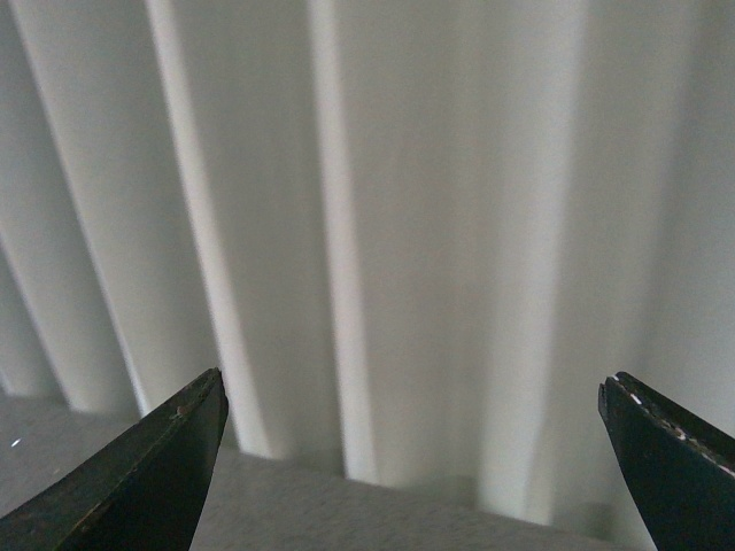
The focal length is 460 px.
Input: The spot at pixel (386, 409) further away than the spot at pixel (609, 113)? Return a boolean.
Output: true
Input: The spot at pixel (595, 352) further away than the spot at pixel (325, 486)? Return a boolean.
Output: false
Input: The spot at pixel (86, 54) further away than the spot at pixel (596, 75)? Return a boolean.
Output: true
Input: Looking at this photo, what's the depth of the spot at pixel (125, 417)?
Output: 65.0 cm
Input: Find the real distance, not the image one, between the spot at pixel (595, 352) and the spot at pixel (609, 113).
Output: 20.0 cm
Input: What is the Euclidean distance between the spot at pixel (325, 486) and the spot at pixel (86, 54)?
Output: 50.5 cm
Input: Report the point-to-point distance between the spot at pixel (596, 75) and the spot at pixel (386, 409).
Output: 34.5 cm
